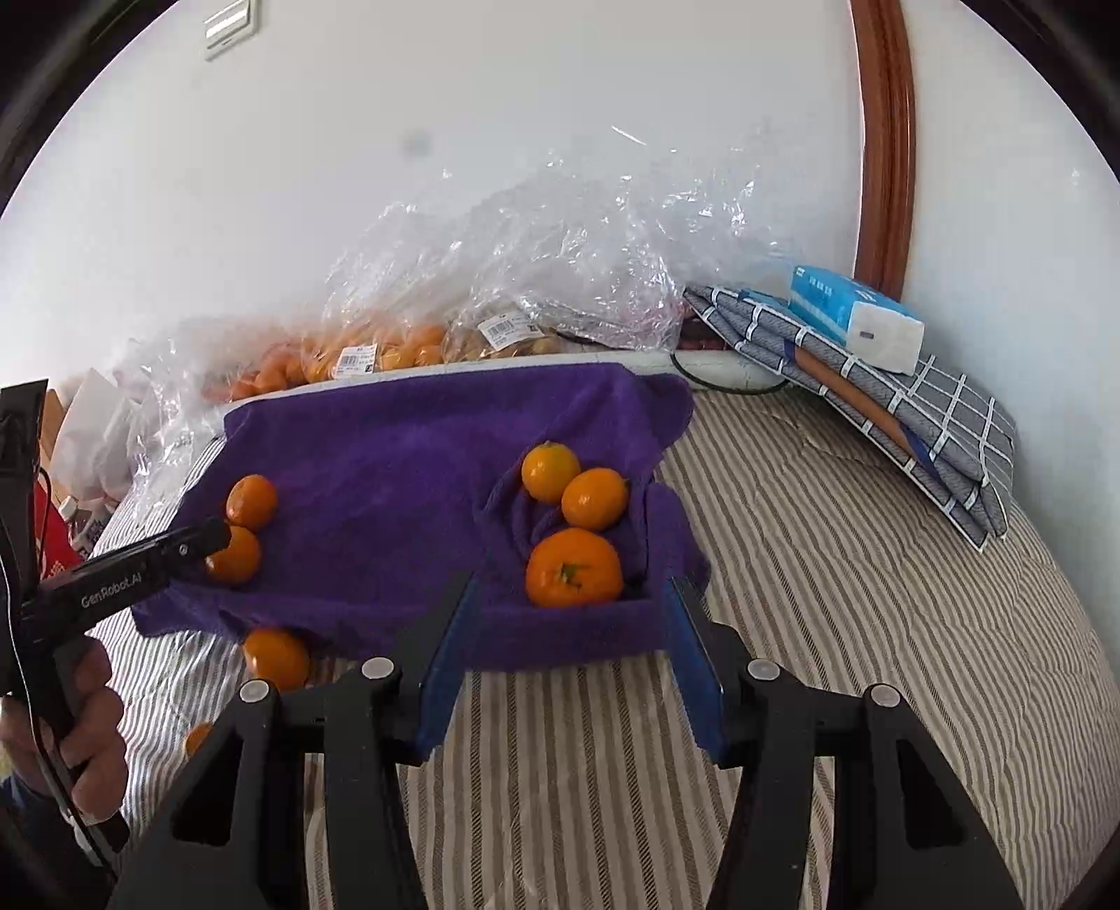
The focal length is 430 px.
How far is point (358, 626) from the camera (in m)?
0.164
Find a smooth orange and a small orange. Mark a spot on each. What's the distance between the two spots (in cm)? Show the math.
Smooth orange: at (573, 567), depth ≈ 17.1 cm
Small orange: at (550, 465), depth ≈ 23.4 cm
Gap in the image plane ≈ 4.4 cm
Depth gap = 23.4 - 17.1 = 6.3 cm
Distance = √(gap in the image plane² + depth gap²) = √(4.4² + 6.3²) = 7.7 cm
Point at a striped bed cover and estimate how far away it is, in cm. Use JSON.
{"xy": [569, 788], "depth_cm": 13.7}
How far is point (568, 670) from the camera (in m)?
0.178
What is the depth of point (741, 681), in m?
0.073
